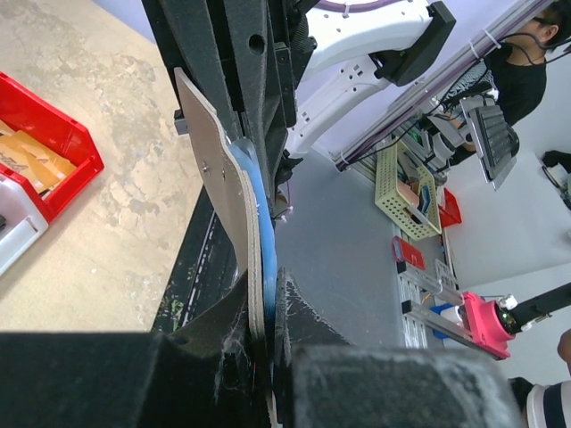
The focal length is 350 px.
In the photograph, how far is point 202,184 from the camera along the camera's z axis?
0.646m

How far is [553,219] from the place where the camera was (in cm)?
245.5

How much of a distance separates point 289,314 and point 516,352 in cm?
251.4

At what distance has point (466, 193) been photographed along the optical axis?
3255 mm

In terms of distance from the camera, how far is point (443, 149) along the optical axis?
1.458 m

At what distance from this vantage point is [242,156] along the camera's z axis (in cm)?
12.7

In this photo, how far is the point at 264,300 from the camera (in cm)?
9.6

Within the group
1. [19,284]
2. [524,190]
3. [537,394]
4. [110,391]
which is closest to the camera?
[110,391]

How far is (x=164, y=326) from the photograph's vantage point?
0.478 meters

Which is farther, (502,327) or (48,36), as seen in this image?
(502,327)

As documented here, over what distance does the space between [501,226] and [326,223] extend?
8.350 feet

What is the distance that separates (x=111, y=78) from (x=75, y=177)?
27.4cm

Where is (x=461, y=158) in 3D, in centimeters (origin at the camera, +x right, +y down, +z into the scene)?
(78.1, -26.7, 156.8)

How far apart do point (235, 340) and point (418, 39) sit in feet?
1.501

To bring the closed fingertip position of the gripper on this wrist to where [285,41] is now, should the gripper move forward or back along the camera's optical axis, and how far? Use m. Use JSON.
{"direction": "forward", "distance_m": 0.056}

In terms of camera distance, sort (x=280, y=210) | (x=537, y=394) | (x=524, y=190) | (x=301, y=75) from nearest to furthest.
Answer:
(x=301, y=75) < (x=280, y=210) < (x=537, y=394) < (x=524, y=190)

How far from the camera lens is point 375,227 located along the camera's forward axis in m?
0.944

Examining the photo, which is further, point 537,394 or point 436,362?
point 537,394

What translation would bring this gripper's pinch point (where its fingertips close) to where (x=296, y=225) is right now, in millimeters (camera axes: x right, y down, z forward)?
(22, -7, 598)

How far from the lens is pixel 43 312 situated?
39.8cm

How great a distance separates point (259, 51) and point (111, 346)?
0.540 ft

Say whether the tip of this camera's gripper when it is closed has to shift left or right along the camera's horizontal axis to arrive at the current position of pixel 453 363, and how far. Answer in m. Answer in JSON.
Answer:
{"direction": "right", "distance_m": 0.023}

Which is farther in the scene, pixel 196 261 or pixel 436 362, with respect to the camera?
pixel 196 261

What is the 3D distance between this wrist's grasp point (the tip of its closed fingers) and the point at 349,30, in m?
0.306

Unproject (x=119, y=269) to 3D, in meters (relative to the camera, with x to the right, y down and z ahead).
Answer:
(-0.236, 0.073, 0.475)

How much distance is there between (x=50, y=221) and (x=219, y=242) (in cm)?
25.2

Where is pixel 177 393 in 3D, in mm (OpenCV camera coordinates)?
(-13, 20, 39)
